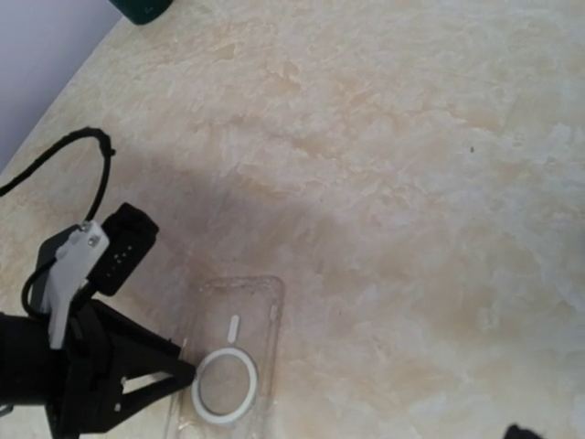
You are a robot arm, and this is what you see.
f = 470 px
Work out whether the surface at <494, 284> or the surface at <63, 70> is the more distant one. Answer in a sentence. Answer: The surface at <63, 70> is farther.
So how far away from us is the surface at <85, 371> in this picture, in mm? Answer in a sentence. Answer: Its depth is about 241 mm.
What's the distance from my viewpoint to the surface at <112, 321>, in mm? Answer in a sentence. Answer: The depth is 307 mm.
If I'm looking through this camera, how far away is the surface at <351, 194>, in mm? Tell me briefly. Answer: 351 mm from the camera.
